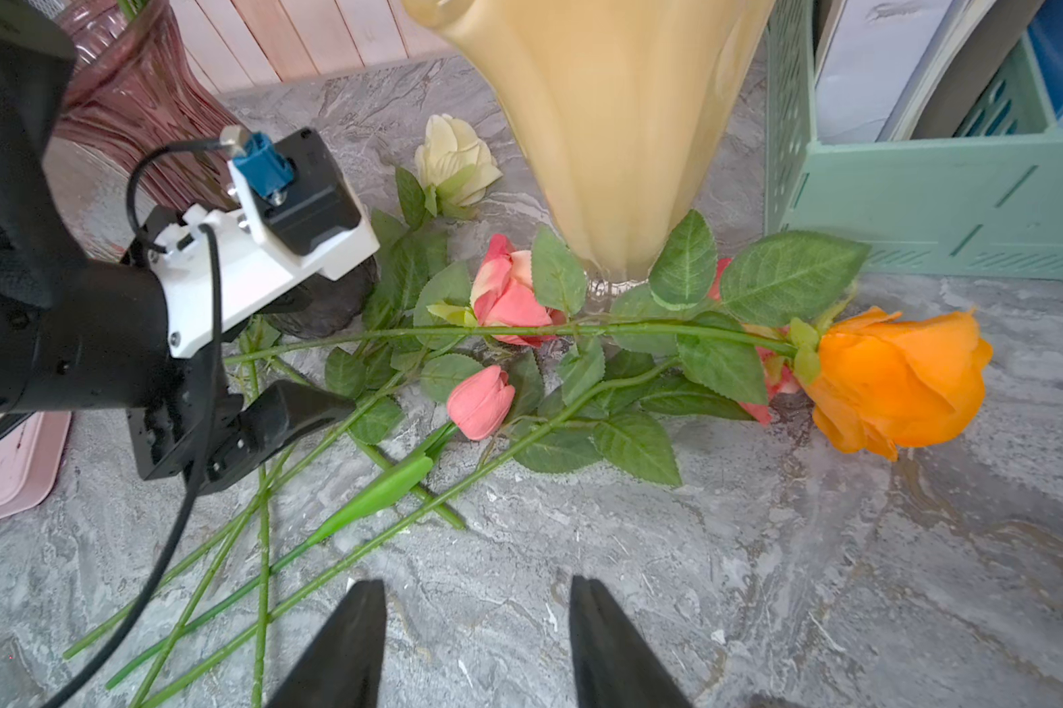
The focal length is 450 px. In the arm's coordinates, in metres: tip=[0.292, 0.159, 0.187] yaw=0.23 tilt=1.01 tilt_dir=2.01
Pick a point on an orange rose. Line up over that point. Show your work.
Orange rose: pixel (895, 378)
Going straight down, the gripper lands at: (589, 612)
Offset right in the image ≈ 0.146 m
Offset up in the image ≈ 0.082 m
Image right, in the arm's axes = (cos(yaw), sin(yaw)) = (cos(0.23), sin(0.23)) = (0.974, 0.228)
Image up, in the arm's axes = (-sin(yaw), cos(yaw)) = (-0.228, 0.974)
Move = offset right × image right + offset up × image up = 0.146 × (0.974, 0.228) + 0.082 × (-0.228, 0.974) = (0.124, 0.113) m
Goal = tip + move = (0.292, 0.159) + (0.124, 0.113) = (0.416, 0.272) m
Length of the move = √(0.124² + 0.113²) = 0.168 m
Already lined up (within 0.02 m)? 0.168 ≥ 0.02, so no
